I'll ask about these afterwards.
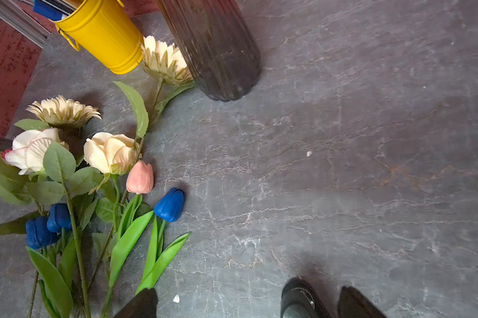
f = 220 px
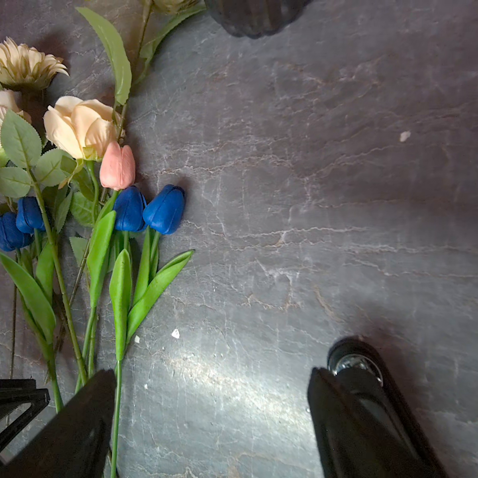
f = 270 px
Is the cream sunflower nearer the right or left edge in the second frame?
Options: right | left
left

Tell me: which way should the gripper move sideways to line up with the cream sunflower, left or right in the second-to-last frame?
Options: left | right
left

